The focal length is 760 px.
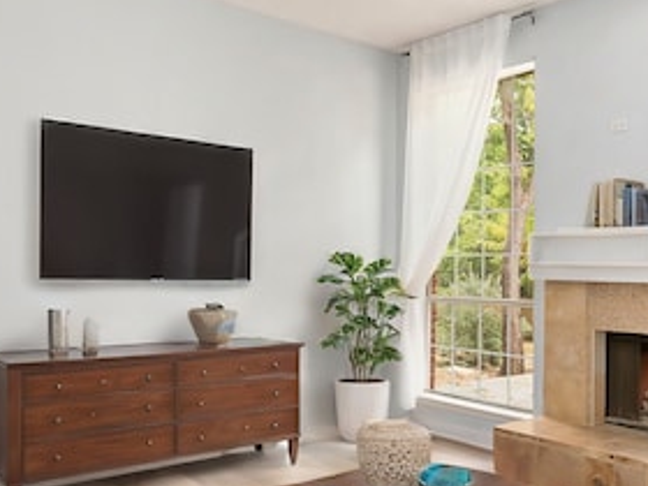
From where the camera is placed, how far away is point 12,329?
4.47 m

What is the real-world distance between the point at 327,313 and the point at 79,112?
211cm

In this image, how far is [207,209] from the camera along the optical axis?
198 inches

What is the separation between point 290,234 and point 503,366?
1746 millimetres

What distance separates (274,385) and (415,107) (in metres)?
2.29

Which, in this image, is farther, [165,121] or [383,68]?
[383,68]

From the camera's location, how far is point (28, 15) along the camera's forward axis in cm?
449

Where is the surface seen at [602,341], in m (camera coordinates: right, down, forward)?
(1.58, 0.56, 4.14)

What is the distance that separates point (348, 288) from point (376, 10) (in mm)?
1969

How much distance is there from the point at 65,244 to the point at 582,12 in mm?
3281

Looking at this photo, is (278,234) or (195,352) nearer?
(195,352)

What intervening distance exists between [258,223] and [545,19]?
2.31m

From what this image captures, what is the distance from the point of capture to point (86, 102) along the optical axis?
184 inches

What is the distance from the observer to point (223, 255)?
16.7 ft

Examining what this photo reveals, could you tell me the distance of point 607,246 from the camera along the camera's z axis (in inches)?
159

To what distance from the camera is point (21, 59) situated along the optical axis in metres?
4.48

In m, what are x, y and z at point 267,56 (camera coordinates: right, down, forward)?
(-0.36, -1.26, 5.33)

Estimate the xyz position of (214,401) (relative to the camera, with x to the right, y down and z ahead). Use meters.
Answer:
(-0.61, 0.91, 4.55)

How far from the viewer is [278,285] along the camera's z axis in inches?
212

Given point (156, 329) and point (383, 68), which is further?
point (383, 68)

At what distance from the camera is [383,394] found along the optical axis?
5.36 meters
